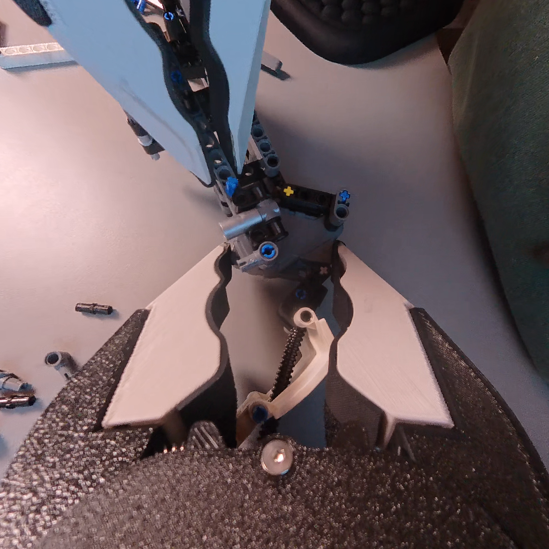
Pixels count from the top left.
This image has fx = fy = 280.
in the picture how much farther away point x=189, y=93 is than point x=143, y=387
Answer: 2 in
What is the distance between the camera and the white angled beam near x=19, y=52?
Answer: 8 in
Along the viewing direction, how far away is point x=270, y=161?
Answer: 5 in
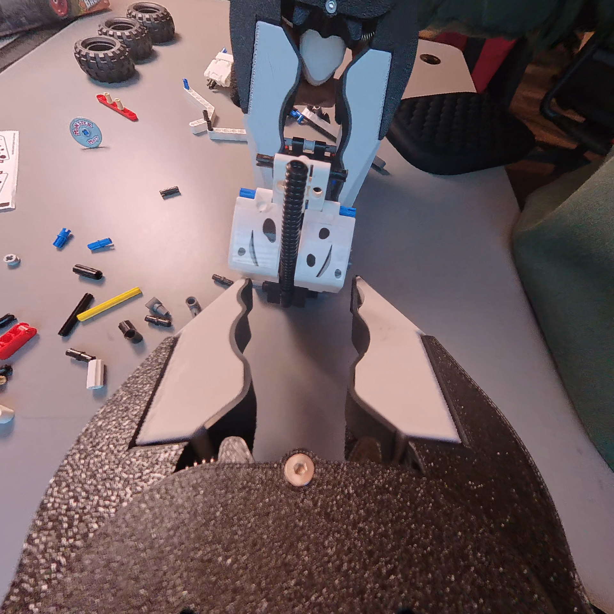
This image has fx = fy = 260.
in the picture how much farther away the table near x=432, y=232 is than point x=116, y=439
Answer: 7 in
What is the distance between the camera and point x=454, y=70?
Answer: 16 in
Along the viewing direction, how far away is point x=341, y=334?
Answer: 7 in
